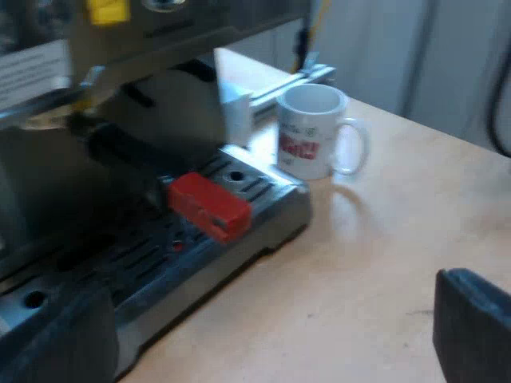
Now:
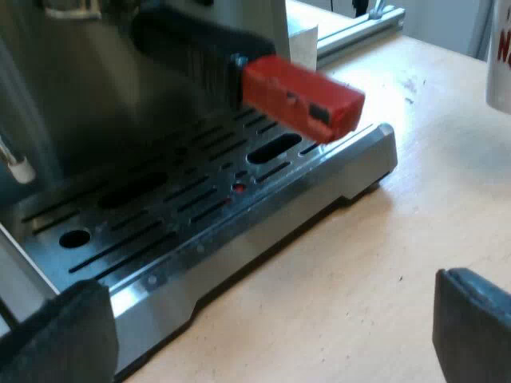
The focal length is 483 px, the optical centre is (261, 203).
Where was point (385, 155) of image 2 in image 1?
[300, 212]
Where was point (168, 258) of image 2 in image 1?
[116, 311]
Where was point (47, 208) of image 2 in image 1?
[12, 270]
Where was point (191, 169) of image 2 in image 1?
[136, 230]
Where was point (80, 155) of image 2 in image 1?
[39, 222]
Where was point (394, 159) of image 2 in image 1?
[310, 212]
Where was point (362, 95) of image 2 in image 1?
[248, 209]
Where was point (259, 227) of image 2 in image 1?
[194, 279]
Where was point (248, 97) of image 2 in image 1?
[173, 205]
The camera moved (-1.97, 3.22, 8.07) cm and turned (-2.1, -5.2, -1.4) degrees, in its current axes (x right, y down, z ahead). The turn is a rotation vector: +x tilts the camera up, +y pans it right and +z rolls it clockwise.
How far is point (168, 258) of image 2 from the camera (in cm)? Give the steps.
In image 1: (116, 311)
Lens distortion: small
Corrected for the turn = (116, 311) rotated by (2.1, 5.2, 1.4) degrees = (161, 287)
Disparity in y = 287 − 258 = 29 px
Pixels from centre = 287 − 203 = 84 px
Depth = (focal length × move down − pixels from centre × move ahead) ÷ disparity = (483 × 3.22 − 84 × 8.07) ÷ 29 = (1555.26 − 677.88) ÷ 29 = 877.38 ÷ 29 = 30.3 cm
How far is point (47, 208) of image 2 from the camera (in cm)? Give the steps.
In image 1: (12, 270)
Lens distortion: small
Corrected for the turn = (12, 270) rotated by (2.1, 5.2, 1.4) degrees = (65, 244)
Disparity in y = 244 − 208 = 36 px
Pixels from centre = 244 − 203 = 41 px
Depth = (focal length × move down − pixels from centre × move ahead) ÷ disparity = (483 × 3.22 − 41 × 8.07) ÷ 36 = (1555.26 − 330.87) ÷ 36 = 1224.39 ÷ 36 = 34.0 cm
